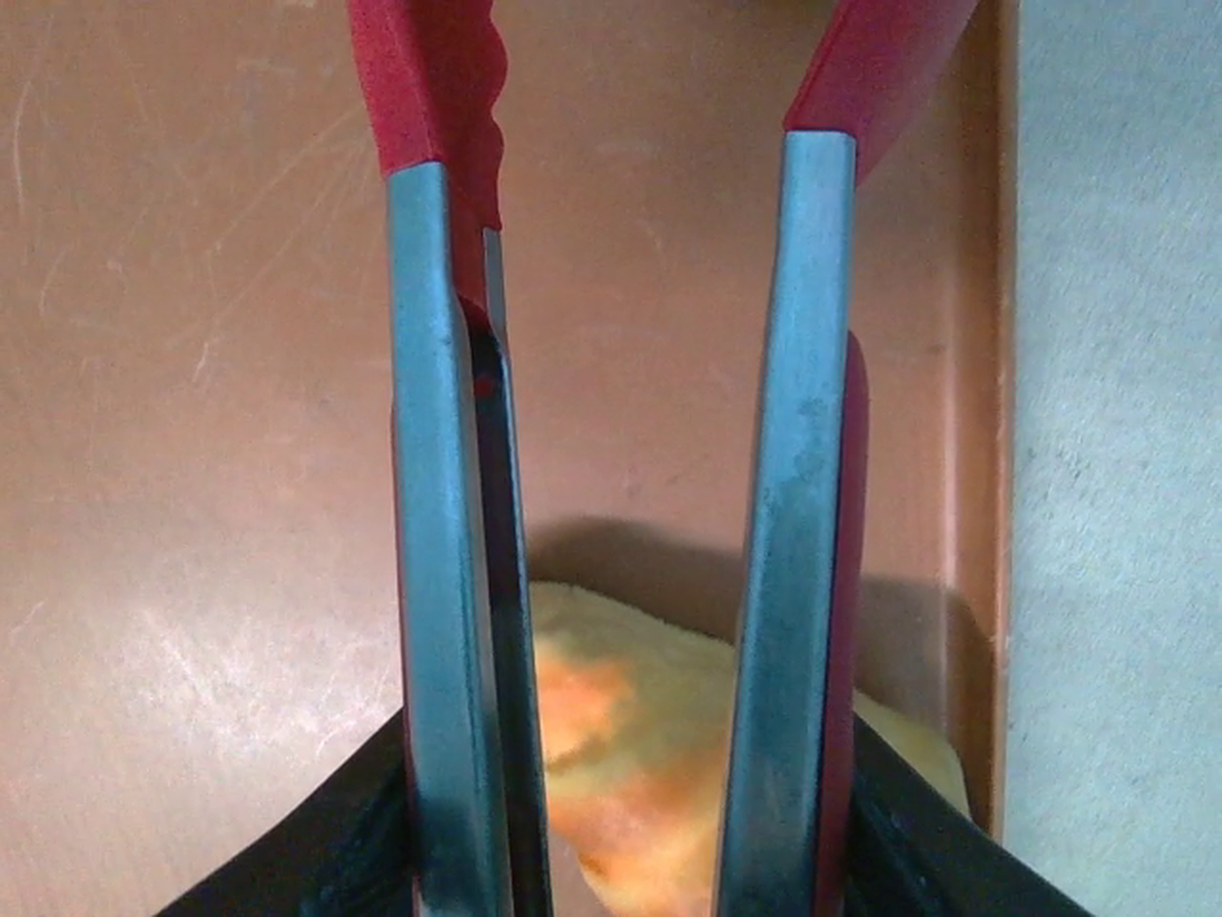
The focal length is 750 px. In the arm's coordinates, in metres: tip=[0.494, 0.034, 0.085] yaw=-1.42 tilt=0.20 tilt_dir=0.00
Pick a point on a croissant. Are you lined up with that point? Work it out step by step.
Croissant: pixel (634, 688)
Where the gripper would land: (613, 517)
Gap right in the picture ≈ 0.003 m
Gap up in the picture ≈ -0.026 m
Picture right, in the arm's axes = (cos(yaw), sin(yaw)) = (cos(-1.42), sin(-1.42)) = (0.150, -0.989)
Picture up, in the arm's axes = (-sin(yaw), cos(yaw)) = (0.989, 0.150)
Move = gap right * picture right + gap up * picture up = 0.003 * (0.150, -0.989) + (-0.026) * (0.989, 0.150) = (-0.025, -0.007) m
New position = tip + move = (0.494, 0.034) + (-0.025, -0.007) = (0.469, 0.027) m
Length of the move = sqrt((-0.025)^2 + (-0.007)^2) = 0.026 m
Lined up (within 0.02 m)? 0.026 >= 0.02, so no
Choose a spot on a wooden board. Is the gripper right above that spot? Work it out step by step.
Wooden board: pixel (201, 650)
Where the gripper would land: (613, 517)
Gap right in the picture ≈ -0.095 m
Gap up in the picture ≈ -0.032 m
Picture right, in the arm's axes = (cos(yaw), sin(yaw)) = (cos(-1.42), sin(-1.42)) = (0.150, -0.989)
Picture up, in the arm's axes = (-sin(yaw), cos(yaw)) = (0.989, 0.150)
Move = gap right * picture right + gap up * picture up = -0.095 * (0.150, -0.989) + (-0.032) * (0.989, 0.150) = (-0.046, 0.089) m
New position = tip + move = (0.494, 0.034) + (-0.046, 0.089) = (0.448, 0.123) m
Length of the move = sqrt((-0.046)^2 + 0.089^2) = 0.100 m
Lined up (within 0.02 m)? 0.100 >= 0.02, so no
